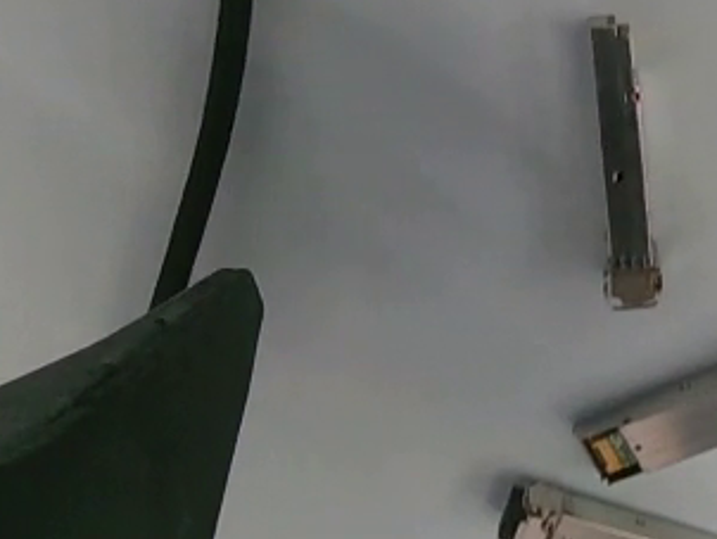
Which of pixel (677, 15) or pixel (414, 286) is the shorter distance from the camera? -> Pretty sure it's pixel (677, 15).
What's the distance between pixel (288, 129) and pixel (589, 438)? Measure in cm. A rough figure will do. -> Straight line: 9 centimeters.
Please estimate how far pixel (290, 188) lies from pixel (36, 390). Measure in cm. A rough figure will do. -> Best guess: 10 centimeters.
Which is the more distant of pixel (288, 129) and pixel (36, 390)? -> Pixel (288, 129), I'd say.
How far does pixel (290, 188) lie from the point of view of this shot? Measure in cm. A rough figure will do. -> About 20 centimeters.
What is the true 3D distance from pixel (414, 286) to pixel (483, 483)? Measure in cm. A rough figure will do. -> About 5 centimeters, straight-line.
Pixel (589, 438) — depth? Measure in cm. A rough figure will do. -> That's 20 centimeters.
